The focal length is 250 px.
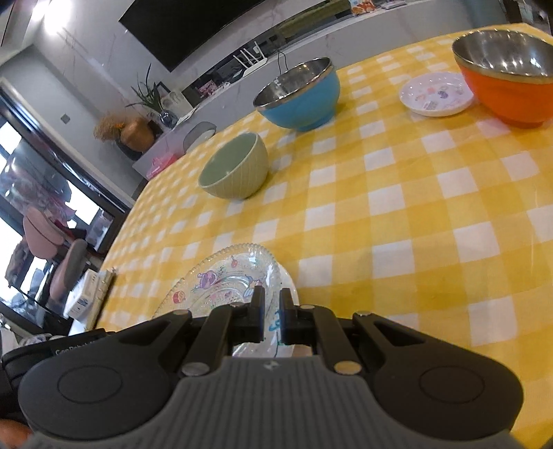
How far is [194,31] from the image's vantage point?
1309 millimetres

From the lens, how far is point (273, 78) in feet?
4.679

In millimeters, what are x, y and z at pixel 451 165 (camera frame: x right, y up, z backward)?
(148, 55, -172)

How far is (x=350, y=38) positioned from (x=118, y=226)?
8.375 feet

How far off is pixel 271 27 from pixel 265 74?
0.382m

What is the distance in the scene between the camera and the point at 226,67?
63.07 inches

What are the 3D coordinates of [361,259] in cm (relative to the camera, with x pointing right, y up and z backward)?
(6.5, -2.0, -18.1)

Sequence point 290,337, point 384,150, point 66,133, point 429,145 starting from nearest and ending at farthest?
point 290,337
point 429,145
point 384,150
point 66,133

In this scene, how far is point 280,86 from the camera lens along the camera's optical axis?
13.53 inches

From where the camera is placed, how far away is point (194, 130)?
4.355 feet

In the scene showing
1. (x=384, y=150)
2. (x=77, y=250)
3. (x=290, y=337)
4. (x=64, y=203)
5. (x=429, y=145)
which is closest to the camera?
(x=290, y=337)

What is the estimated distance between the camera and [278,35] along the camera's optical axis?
4.477 feet

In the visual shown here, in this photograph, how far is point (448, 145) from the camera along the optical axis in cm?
18.4

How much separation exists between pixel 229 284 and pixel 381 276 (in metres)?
0.105

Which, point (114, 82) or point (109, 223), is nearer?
point (114, 82)

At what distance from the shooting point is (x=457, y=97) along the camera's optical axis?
194 mm

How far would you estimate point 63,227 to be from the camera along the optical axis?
1295mm

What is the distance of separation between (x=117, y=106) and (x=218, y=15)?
1327mm

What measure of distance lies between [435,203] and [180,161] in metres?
0.623

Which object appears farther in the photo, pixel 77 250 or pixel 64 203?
pixel 64 203

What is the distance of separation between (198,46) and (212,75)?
0.294 m

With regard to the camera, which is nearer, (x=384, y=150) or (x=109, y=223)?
(x=384, y=150)

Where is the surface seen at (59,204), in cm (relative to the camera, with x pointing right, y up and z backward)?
(-228.9, 29.9, -209.9)
